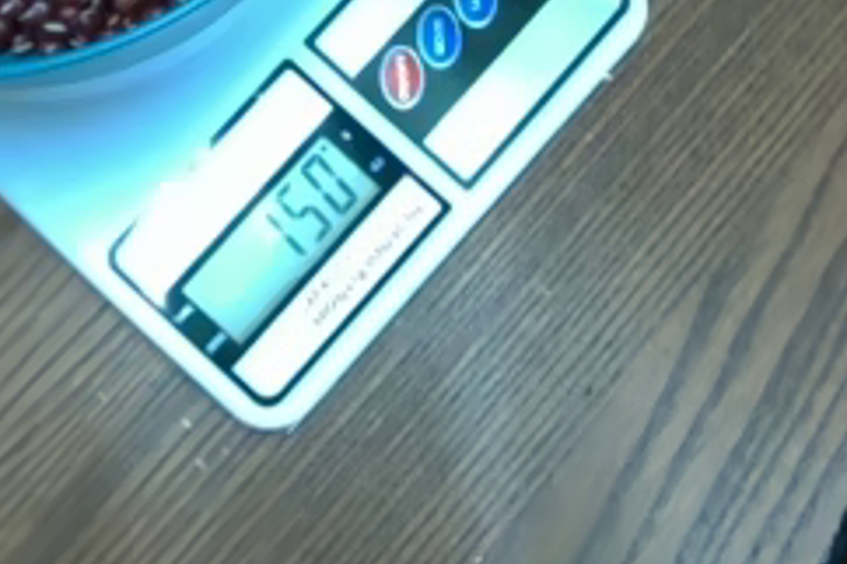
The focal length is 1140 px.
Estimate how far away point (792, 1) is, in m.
0.309
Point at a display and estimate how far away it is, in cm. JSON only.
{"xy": [288, 229], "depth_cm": 28.2}
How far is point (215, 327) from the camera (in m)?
0.278
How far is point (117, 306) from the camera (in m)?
0.296
